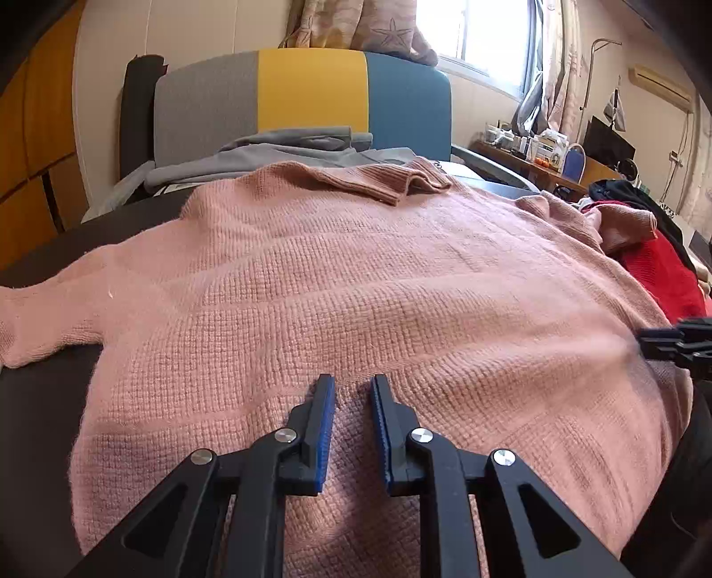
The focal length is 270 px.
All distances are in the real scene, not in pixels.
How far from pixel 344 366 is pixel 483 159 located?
40.01 inches

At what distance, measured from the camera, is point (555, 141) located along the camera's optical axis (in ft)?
3.278

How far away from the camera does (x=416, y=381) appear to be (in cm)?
11.6

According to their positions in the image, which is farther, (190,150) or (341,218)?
(190,150)

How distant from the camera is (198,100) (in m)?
0.585

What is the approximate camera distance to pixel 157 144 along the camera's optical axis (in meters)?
0.615

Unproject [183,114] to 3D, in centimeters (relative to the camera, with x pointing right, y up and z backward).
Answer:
(-54.7, 63.2, -59.5)

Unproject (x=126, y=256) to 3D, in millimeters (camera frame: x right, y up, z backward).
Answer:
(-201, 47, -181)

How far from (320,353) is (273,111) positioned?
891 millimetres

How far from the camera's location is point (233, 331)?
130 mm

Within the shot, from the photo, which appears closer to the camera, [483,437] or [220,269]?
[483,437]

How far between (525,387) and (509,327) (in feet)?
0.141

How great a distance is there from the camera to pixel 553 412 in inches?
4.18

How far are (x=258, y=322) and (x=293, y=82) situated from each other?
2.998 ft

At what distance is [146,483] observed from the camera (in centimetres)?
7.2

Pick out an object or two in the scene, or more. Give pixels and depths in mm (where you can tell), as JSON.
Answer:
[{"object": "grey garment", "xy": [289, 156]}, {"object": "pink knit sweater", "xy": [378, 276], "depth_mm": 169}, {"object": "black garment", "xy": [632, 196]}, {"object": "cluttered desk", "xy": [534, 151], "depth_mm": 994}, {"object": "red sweater", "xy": [659, 271]}]

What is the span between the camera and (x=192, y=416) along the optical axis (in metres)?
0.096

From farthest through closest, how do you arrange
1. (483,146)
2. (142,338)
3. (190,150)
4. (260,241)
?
(483,146) > (190,150) > (260,241) > (142,338)
